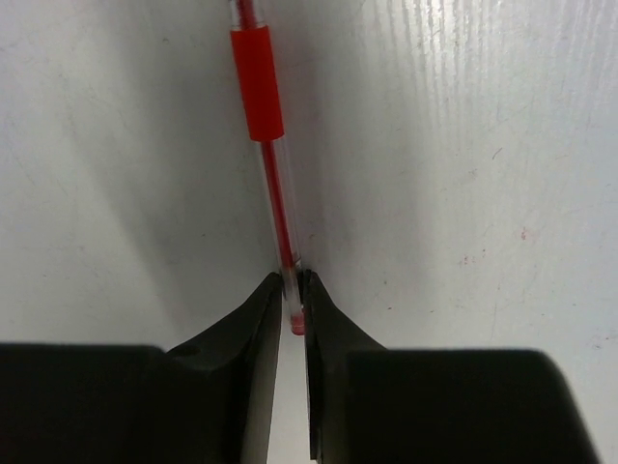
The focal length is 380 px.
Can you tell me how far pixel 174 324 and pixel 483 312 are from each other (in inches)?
5.19

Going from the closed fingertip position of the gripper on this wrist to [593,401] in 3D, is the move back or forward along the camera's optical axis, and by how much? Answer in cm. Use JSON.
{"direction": "forward", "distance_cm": 3.7}

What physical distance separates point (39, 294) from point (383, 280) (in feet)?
0.475

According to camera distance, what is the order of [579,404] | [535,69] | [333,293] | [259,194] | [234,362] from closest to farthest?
[234,362]
[535,69]
[259,194]
[333,293]
[579,404]

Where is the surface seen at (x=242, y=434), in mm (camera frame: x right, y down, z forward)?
(-12, 36, 68)

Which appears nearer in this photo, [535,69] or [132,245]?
[535,69]

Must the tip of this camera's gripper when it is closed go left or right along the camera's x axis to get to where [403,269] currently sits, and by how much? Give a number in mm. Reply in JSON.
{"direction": "right", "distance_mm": 42}

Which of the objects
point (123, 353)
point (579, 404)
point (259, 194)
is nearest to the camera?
point (123, 353)

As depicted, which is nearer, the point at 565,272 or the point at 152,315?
the point at 565,272

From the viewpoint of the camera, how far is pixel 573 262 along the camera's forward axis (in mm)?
139

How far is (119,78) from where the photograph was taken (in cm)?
10.9

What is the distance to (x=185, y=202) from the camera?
0.131m

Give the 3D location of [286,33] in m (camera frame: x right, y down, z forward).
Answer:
(-0.006, -0.055, 0.101)

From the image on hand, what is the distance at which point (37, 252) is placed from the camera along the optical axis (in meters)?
0.146

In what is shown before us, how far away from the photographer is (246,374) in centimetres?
7.0

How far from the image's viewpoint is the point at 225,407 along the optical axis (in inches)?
2.13

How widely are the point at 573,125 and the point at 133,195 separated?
0.142 metres

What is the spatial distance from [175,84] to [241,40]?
0.083 feet

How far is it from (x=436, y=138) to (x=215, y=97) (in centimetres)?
6.7

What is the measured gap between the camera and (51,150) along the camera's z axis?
0.122 meters

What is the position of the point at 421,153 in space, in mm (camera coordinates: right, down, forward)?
(35, -26, 118)

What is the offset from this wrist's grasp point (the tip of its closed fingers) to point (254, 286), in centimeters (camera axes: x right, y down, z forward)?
(-1.6, 0.3, 0.2)

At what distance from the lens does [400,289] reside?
0.150m

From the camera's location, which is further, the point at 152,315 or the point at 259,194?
the point at 152,315

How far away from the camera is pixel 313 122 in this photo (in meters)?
0.114

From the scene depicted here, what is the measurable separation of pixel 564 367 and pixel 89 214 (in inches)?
8.35

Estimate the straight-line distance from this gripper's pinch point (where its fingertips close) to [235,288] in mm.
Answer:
24
